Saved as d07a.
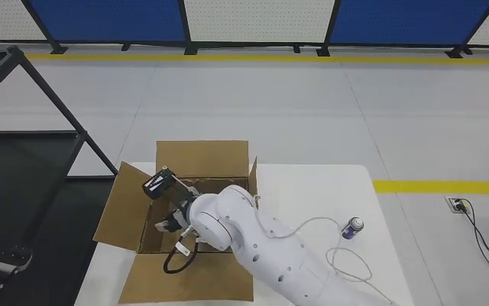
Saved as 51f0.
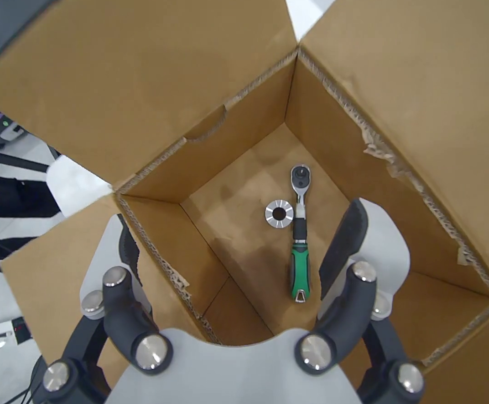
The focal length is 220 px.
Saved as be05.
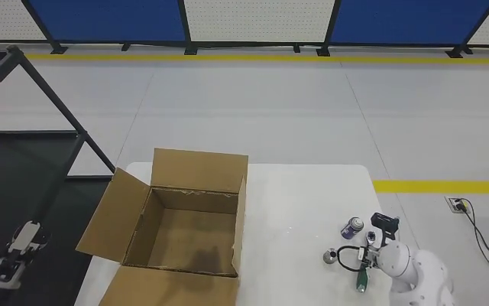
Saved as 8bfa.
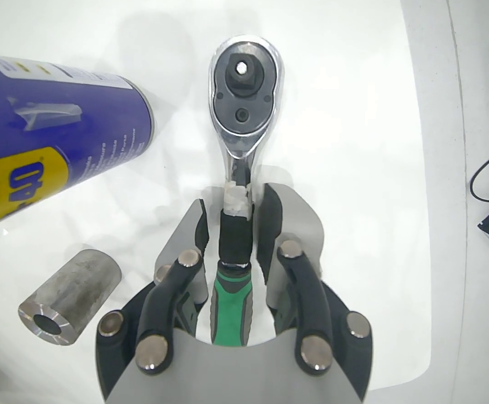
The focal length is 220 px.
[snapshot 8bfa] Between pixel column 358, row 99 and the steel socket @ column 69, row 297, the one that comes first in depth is pixel column 358, row 99.
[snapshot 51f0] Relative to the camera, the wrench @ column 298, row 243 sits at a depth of 32.3 centimetres.
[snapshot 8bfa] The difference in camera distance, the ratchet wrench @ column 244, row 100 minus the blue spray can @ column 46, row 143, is 3.0 centimetres.
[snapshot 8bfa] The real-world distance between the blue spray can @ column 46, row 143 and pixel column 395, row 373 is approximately 29.5 centimetres.
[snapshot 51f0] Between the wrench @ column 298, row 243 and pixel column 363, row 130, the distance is 18.3 centimetres.
